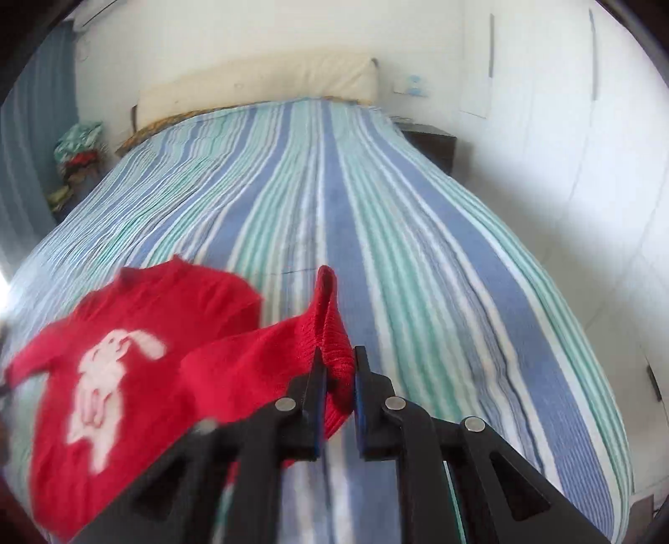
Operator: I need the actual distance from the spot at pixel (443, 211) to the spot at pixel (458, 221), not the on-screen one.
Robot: 4.2 cm.
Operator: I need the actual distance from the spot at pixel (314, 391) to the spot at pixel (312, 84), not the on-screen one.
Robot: 159.9 cm.
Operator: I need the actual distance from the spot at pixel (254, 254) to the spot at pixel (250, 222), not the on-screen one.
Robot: 10.9 cm.
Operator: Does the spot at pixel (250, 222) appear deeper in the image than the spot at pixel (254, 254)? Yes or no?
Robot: Yes.
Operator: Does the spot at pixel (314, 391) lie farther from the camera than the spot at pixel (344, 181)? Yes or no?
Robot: No.
